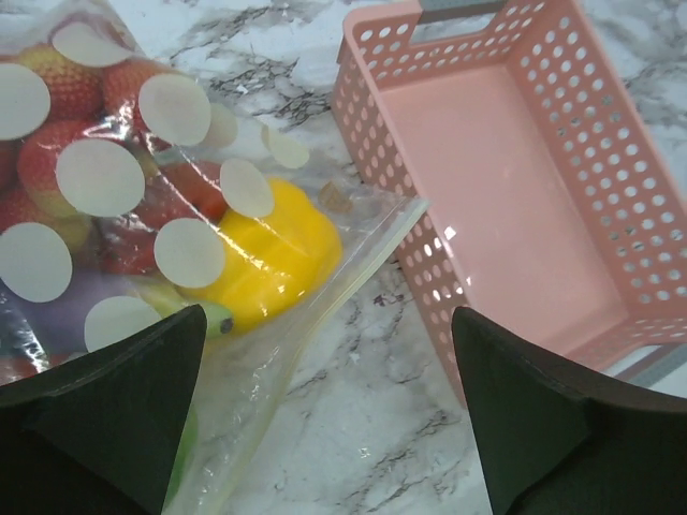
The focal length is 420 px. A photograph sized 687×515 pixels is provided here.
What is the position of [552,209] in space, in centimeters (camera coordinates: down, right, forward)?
(-4.8, 18.8, 38.3)

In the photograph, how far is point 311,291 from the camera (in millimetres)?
210

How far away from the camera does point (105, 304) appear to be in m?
0.153

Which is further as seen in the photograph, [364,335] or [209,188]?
[364,335]

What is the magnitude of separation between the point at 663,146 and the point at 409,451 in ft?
1.385

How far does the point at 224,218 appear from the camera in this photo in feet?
0.584

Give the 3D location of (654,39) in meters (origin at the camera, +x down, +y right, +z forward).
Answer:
(-0.263, 0.361, 0.489)

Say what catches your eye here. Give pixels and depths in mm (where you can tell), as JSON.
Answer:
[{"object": "yellow fruit", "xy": [268, 252], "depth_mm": 190}, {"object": "zip-top bag", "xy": [204, 247], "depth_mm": 171}, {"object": "zipper", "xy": [322, 311]}]

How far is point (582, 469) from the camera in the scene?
2.68 inches

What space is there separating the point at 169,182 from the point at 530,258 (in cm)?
30.5

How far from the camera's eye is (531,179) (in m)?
0.385

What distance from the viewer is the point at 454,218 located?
1.157 feet

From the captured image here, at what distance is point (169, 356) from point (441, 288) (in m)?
0.194

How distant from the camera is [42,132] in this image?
0.146m

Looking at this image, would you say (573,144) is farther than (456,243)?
Yes

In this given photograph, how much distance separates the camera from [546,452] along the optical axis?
80 millimetres

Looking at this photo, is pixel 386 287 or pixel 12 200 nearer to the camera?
pixel 12 200

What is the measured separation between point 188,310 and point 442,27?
31.4 centimetres
